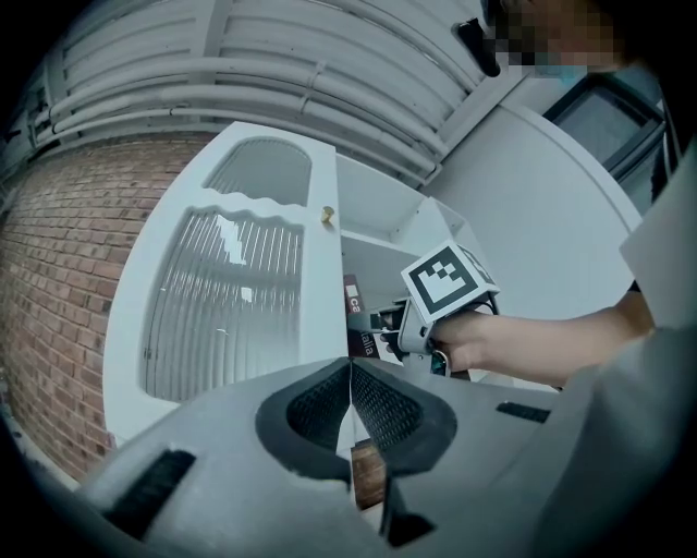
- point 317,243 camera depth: 24 centimeters.
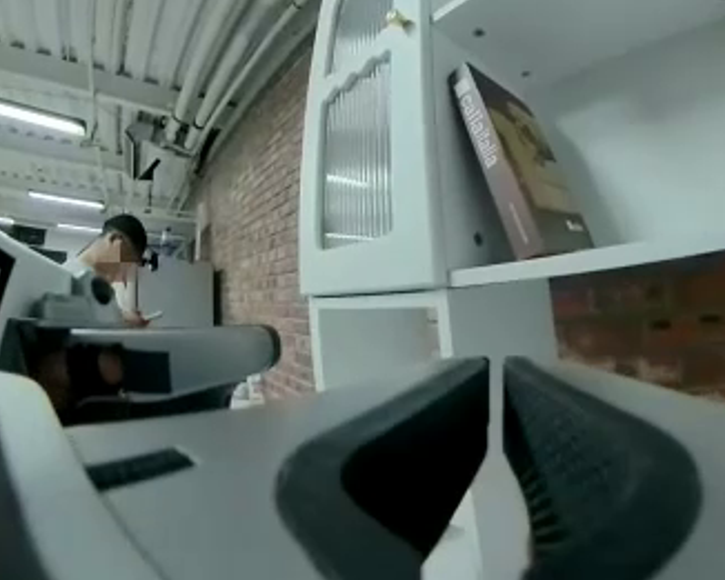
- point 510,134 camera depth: 31 centimeters.
